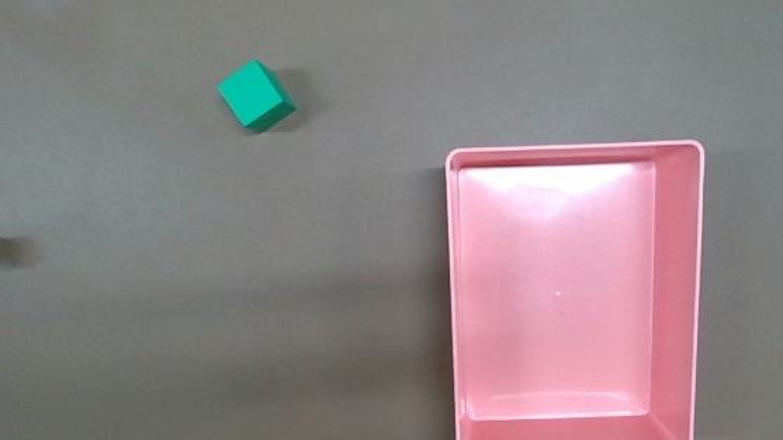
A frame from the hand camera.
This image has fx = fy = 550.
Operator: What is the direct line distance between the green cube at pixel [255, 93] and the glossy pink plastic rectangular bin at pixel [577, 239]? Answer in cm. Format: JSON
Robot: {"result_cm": 37.4}
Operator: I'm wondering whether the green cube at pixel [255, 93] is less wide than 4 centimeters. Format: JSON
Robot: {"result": false}
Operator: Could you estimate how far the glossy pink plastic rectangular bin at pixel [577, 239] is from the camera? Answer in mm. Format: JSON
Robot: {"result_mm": 615}
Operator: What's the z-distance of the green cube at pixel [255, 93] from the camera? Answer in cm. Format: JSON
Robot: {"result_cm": 54.4}
